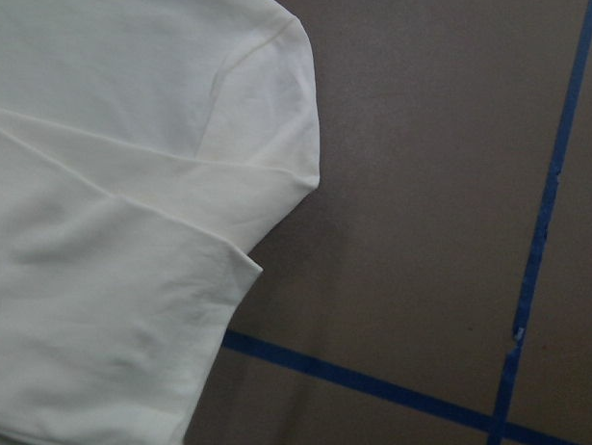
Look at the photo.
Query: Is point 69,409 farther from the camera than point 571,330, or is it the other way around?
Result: point 571,330
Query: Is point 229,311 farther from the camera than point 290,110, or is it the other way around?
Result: point 290,110
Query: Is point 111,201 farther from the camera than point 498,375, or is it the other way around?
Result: point 498,375
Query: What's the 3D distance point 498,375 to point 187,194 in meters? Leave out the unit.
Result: 0.222
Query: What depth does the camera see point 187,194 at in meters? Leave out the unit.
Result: 0.248
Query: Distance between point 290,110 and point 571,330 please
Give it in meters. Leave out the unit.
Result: 0.238
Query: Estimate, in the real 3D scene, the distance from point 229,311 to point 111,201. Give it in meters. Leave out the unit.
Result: 0.088
